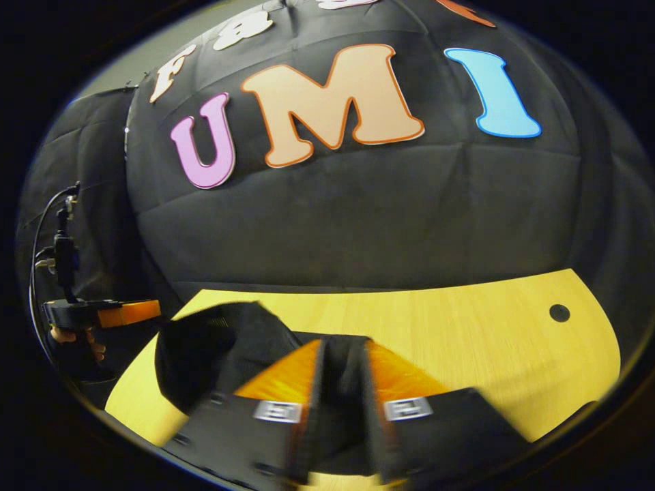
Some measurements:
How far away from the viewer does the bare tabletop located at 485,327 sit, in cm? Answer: 30.6
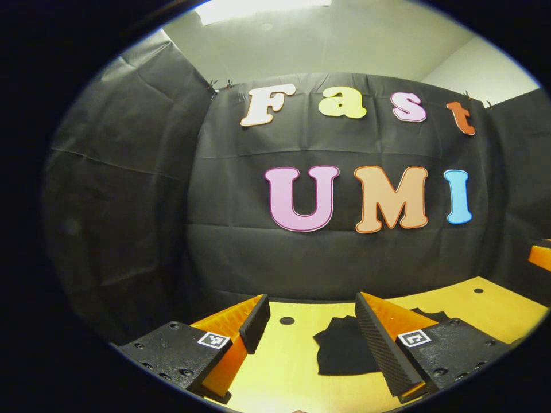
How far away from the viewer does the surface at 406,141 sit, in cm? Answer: 59.7
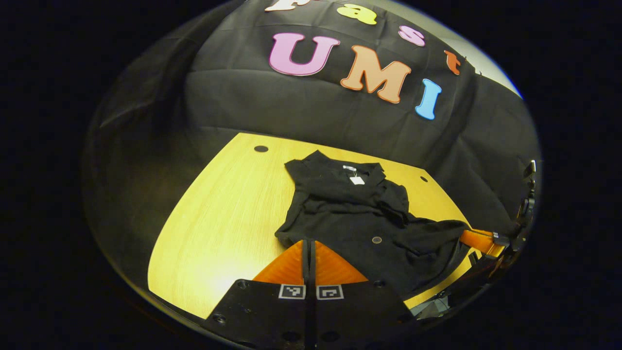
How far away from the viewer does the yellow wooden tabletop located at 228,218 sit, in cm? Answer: 27.1
